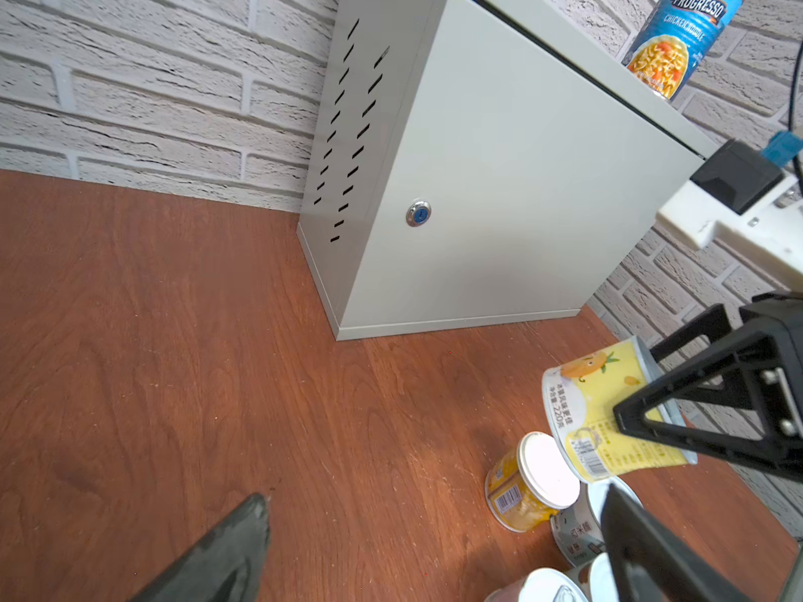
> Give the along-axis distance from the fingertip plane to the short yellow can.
8.8 cm
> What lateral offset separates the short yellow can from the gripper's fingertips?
Right: 9.9 cm
